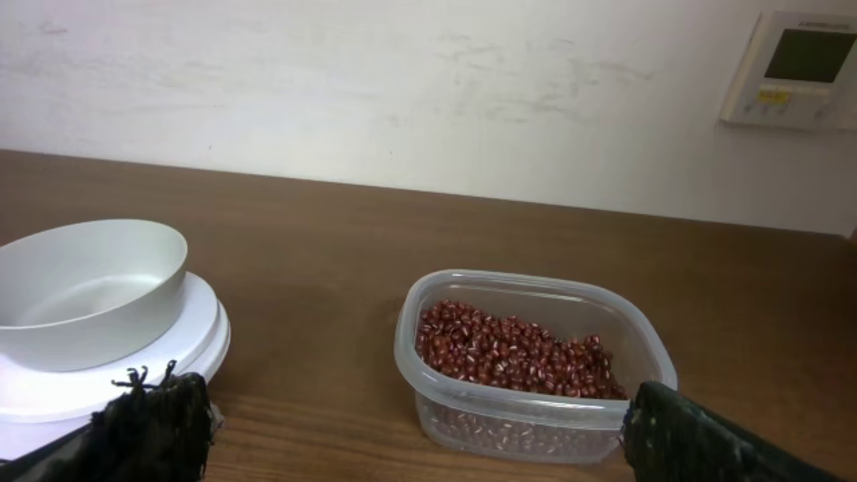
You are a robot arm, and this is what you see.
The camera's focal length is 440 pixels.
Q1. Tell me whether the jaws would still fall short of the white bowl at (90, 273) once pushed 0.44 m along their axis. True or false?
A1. false

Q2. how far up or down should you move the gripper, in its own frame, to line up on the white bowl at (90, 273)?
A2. Go 0.082 m down.

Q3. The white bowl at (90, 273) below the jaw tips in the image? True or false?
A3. False.

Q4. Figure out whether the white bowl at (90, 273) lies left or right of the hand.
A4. That's left.

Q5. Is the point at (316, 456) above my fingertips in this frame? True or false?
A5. False.

